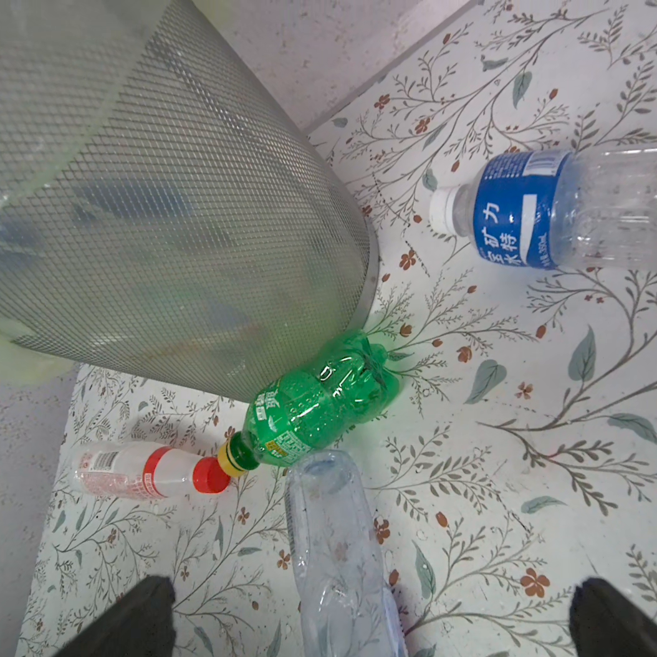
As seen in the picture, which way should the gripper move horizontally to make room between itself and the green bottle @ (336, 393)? right
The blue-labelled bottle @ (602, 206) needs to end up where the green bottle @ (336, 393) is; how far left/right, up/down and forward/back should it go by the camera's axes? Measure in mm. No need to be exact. 148 mm to the left, 97 mm down, 71 mm forward
